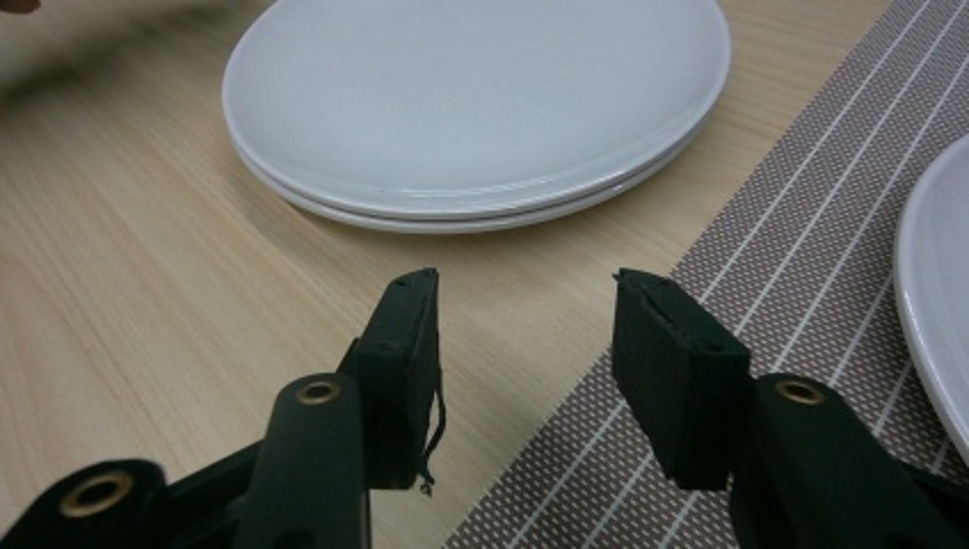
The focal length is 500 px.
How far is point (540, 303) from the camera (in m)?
0.15
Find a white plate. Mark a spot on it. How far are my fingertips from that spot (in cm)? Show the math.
Where the fingertips would meet: pixel (523, 303), depth ~ 11.2 cm
White plate: pixel (421, 108), depth ~ 21.0 cm
Ahead = object depth - fingertip depth = 21.0 - 11.2 = 9.8 cm
Right of the fingertips ~ -3.5 cm
Down from the fingertips ~ -7.6 cm
Straight-line distance = sqrt(ahead**2 + right**2 + down**2) = sqrt(9.8**2 + (-3.5)**2 + (-7.6)**2) = 12.9 cm
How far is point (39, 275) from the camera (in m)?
0.18
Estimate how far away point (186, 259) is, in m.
0.18
